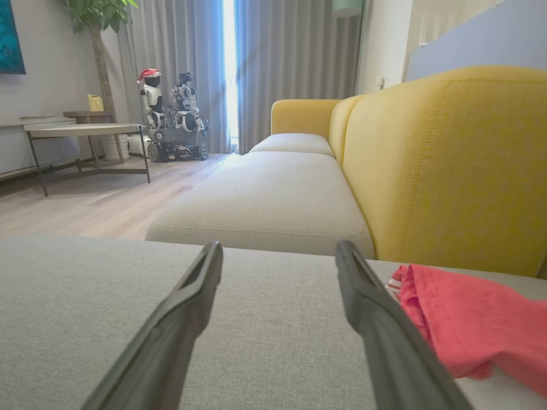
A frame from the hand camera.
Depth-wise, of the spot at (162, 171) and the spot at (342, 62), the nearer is the spot at (162, 171).
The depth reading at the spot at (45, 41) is 2.6 m.
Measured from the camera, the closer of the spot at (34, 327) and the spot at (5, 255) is the spot at (34, 327).
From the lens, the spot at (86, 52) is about 3.1 m away.
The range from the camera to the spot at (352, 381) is 0.2 m.
